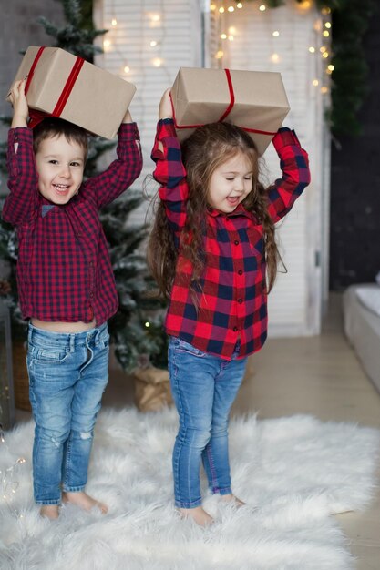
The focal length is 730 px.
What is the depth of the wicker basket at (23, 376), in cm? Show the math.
Opposite edges: (18, 341), (23, 411)
Actual size ≈ 27.9 cm
Size in the image = √((23 - 18)² + (411 - 341)²) = 70 px
Distance = focal length · actual size / size in the image = 730 · 27.9 / 70 = 291.0 cm
